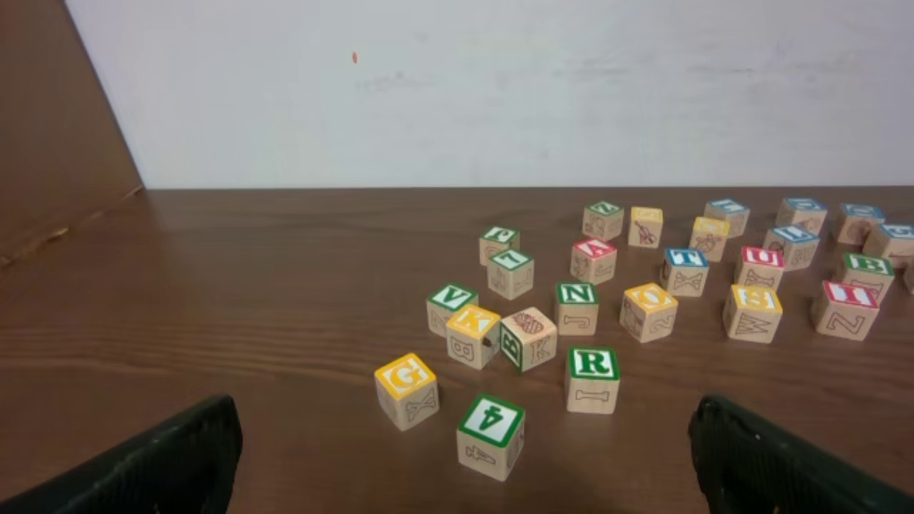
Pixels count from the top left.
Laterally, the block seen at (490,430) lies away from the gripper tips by two centimetres right.
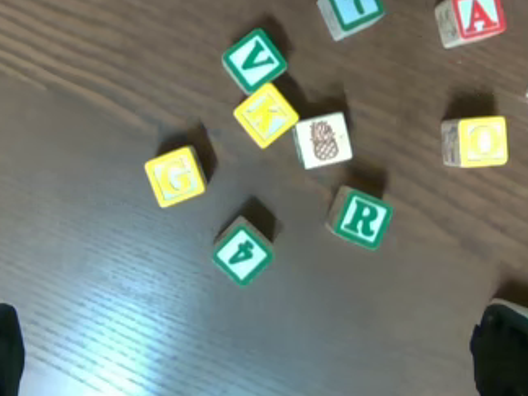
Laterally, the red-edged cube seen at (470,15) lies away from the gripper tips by fourteen centimetres right.
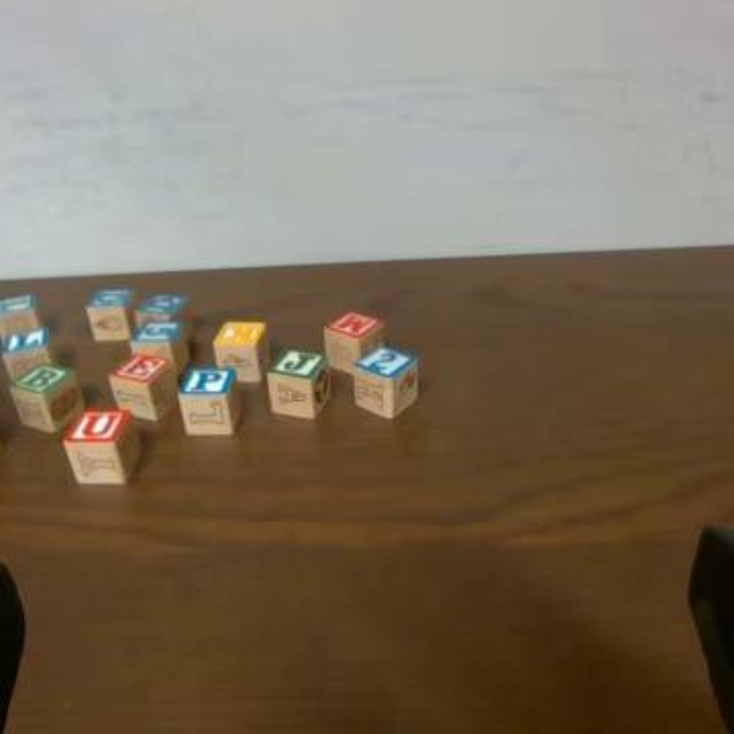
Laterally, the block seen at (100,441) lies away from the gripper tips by thirteen centimetres left.
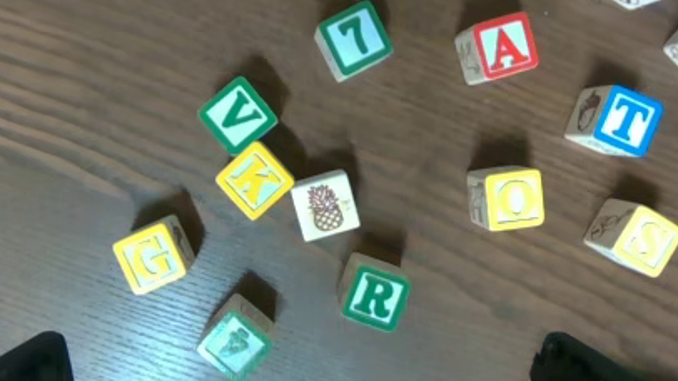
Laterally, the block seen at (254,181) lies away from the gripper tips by two centimetres left.
